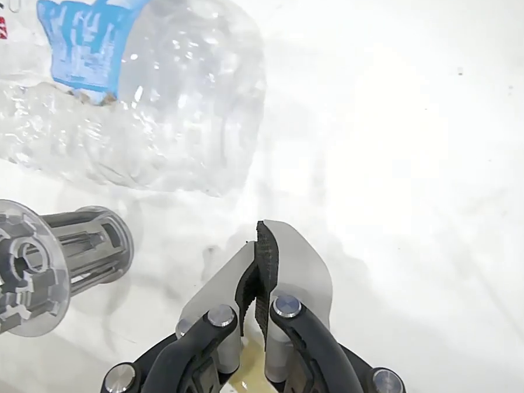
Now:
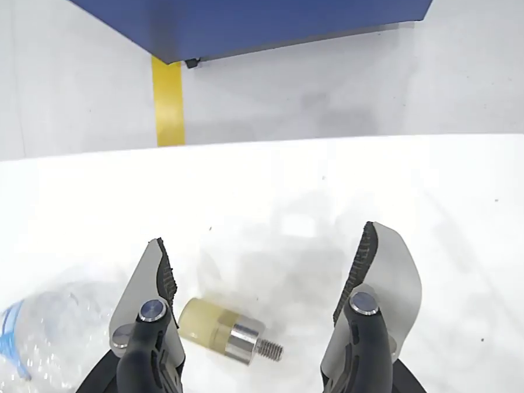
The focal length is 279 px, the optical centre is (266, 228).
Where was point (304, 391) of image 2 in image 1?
[459, 217]
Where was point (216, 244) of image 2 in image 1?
out of view
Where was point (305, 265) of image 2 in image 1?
out of view
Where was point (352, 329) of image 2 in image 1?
on the gripper
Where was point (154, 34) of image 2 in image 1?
out of view
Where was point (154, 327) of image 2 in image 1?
on the gripper
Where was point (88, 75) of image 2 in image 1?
out of view
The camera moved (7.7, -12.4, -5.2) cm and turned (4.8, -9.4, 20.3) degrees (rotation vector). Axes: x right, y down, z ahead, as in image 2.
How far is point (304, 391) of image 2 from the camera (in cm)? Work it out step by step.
Same point in image 1: (459, 217)
Lens distortion: too large to triangulate
Depth ≈ 15.8 cm
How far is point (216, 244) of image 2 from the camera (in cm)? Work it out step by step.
Same point in image 1: out of view, so can't triangulate
Depth ≈ 15.8 cm
